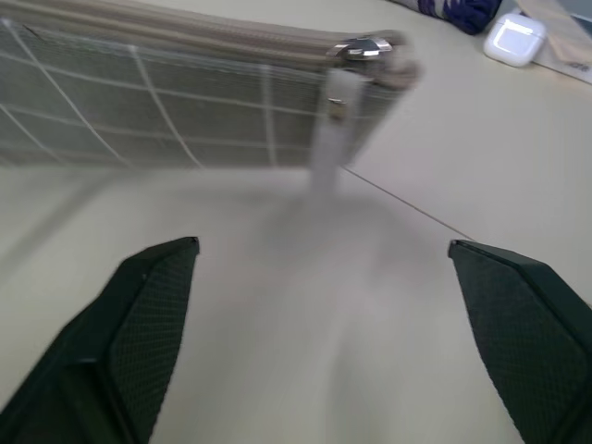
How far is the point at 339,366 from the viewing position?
0.600 feet

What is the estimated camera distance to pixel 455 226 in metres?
0.252

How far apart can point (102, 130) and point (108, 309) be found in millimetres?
131

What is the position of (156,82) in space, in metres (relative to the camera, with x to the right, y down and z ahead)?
(-0.050, -0.052, 0.135)

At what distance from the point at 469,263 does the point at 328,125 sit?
78 mm

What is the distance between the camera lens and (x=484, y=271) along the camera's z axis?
0.085 meters

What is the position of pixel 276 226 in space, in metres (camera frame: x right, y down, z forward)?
(-0.010, 0.003, 0.232)

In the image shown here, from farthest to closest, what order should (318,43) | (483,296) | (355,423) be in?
(355,423), (318,43), (483,296)

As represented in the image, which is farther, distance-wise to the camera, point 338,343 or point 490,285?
point 338,343

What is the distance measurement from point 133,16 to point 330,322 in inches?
6.37

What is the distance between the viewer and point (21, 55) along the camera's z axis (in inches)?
5.03

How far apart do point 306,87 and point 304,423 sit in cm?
14.5

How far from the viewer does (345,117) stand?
0.459 feet

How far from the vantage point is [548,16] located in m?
0.402

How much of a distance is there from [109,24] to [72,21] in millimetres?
11

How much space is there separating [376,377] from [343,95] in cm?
13.5

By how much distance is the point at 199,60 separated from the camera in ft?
0.408

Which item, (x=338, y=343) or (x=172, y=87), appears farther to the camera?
(x=338, y=343)

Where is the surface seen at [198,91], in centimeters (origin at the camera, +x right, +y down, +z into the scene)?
(-3.5, -4.9, 13.7)

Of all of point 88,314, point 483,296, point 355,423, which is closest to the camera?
point 88,314

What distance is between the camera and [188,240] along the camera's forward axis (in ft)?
0.313

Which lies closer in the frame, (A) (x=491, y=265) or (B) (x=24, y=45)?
(A) (x=491, y=265)

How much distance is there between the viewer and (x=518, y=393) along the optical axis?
0.070 meters
